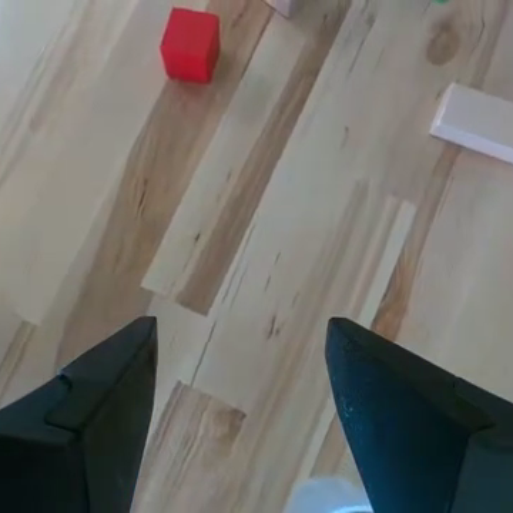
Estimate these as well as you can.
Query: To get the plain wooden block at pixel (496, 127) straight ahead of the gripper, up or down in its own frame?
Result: up
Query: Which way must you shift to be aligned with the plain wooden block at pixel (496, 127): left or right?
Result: right
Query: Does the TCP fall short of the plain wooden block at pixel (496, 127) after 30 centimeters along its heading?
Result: no
